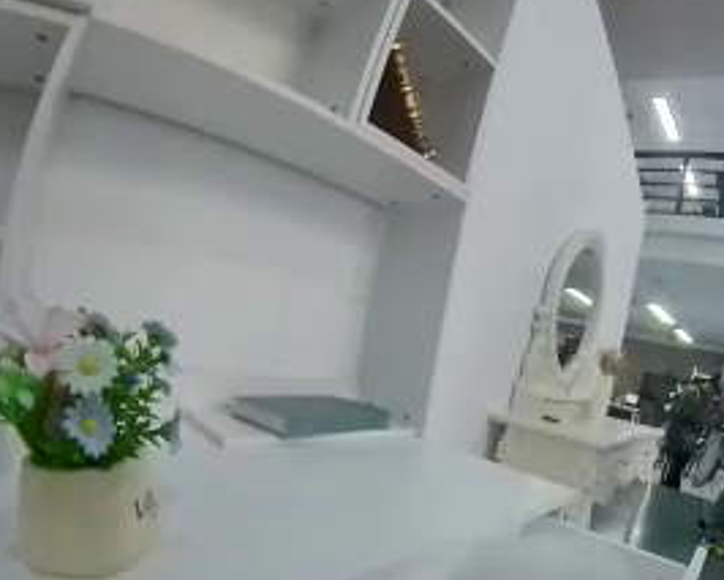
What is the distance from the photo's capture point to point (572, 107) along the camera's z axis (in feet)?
5.312

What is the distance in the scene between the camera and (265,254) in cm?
89.7

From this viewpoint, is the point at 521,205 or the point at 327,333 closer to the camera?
the point at 327,333

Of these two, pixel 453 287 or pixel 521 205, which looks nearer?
pixel 453 287

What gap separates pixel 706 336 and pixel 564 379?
10.220 feet

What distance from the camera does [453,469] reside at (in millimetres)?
627

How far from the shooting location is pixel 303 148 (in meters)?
0.818

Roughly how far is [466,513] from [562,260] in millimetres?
1388

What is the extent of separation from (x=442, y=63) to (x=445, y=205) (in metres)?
0.335

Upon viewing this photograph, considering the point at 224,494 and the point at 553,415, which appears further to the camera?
the point at 553,415

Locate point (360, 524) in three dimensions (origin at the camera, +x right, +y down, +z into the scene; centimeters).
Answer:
(-1.6, 23.8, 40.1)

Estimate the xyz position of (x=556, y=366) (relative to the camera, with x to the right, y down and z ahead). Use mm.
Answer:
(783, 285, 1569)

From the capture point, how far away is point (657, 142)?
419.0 cm

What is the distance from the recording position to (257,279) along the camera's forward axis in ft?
2.910

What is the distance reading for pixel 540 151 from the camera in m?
1.496

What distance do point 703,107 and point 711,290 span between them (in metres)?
2.235

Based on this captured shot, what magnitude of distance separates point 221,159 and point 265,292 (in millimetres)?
260

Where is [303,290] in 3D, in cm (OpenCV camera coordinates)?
(-12.2, -0.1, 94.8)

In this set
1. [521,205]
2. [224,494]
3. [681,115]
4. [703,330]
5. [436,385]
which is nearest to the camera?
[224,494]

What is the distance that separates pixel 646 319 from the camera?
387.2cm

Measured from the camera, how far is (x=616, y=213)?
198.8cm

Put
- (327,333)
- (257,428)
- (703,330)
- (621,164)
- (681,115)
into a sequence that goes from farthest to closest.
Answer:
(681,115), (703,330), (621,164), (327,333), (257,428)

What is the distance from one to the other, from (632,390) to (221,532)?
15.195 ft
